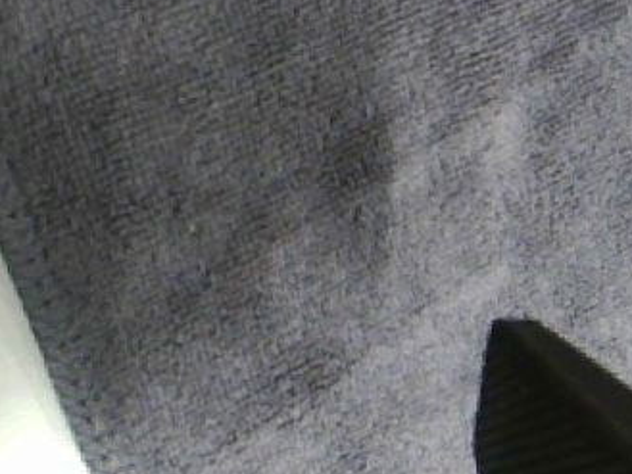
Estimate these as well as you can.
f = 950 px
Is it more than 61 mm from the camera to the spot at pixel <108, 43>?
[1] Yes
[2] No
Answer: [1] Yes
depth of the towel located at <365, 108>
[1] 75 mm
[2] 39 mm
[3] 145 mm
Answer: [3] 145 mm
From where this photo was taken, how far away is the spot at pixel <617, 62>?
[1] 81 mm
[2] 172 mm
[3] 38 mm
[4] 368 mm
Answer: [2] 172 mm
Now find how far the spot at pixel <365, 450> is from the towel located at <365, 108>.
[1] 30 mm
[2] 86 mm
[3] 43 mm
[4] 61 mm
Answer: [4] 61 mm
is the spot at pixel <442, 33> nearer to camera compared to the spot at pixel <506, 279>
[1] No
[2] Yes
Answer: [2] Yes
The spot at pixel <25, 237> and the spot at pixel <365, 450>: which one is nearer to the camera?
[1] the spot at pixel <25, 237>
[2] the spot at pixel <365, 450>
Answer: [1] the spot at pixel <25, 237>
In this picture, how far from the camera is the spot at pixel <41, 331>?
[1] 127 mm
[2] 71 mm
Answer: [1] 127 mm
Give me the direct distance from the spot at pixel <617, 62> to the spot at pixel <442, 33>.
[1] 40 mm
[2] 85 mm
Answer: [1] 40 mm
